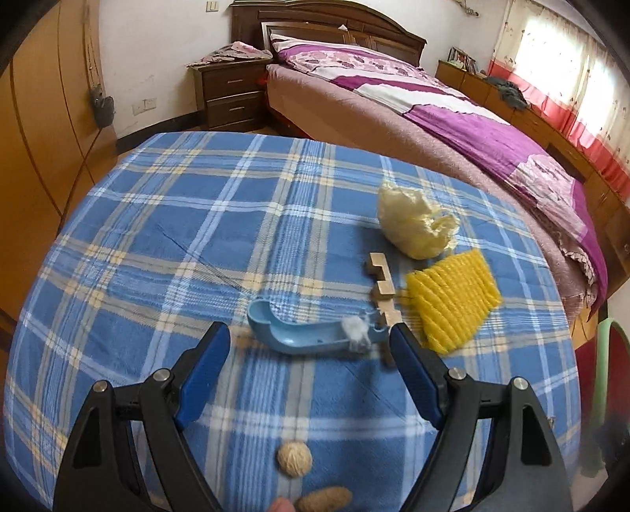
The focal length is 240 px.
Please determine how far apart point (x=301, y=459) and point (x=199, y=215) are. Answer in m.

0.180

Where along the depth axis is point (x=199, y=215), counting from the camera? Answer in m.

0.177

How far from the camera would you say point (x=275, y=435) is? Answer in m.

0.097

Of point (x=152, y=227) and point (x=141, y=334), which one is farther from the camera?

point (x=152, y=227)

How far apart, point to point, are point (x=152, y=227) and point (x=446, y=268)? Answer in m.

0.223

